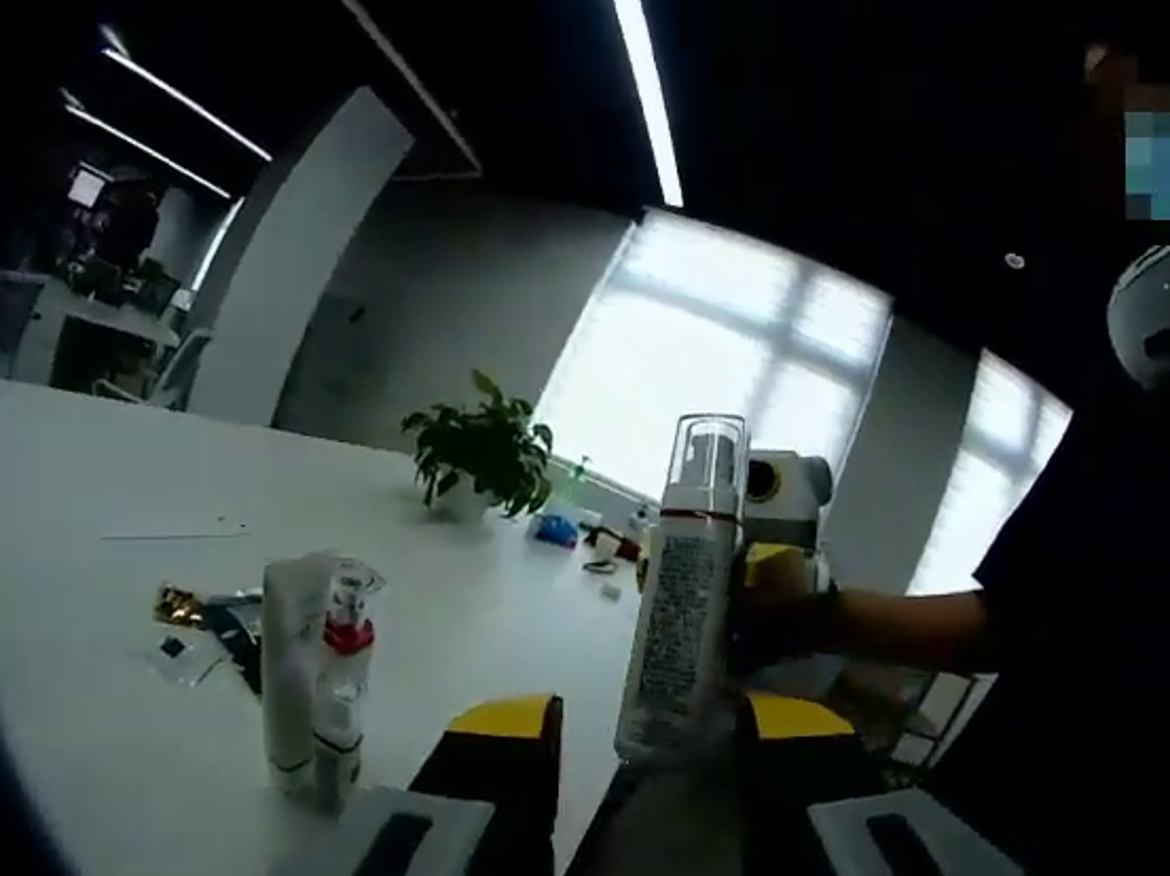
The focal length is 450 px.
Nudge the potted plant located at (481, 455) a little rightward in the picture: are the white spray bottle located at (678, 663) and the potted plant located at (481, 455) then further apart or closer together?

closer together

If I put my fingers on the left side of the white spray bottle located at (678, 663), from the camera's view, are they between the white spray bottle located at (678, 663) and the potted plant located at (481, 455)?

yes

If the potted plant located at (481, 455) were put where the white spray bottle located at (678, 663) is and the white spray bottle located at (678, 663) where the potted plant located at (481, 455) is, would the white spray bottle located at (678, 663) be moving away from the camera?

yes

